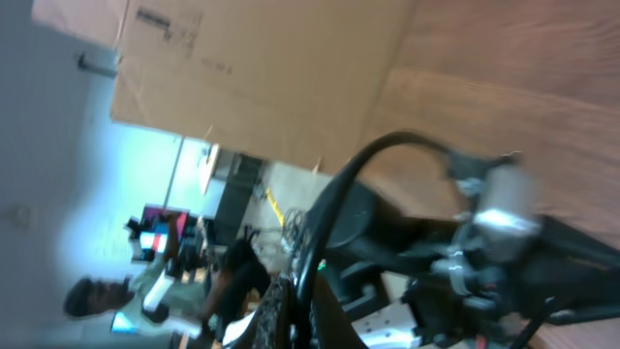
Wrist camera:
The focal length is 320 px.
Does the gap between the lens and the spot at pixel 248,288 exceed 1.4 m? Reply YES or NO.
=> YES
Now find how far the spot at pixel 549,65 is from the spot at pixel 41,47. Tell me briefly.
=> Somewhere around 4.04 m.
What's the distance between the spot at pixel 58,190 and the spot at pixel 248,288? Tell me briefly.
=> Approximately 3.03 m.
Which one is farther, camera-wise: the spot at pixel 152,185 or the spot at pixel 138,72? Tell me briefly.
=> the spot at pixel 152,185
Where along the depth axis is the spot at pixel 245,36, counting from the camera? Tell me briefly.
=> Close to 0.74 m.
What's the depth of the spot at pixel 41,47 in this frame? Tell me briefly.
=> 3.03 m, roughly.
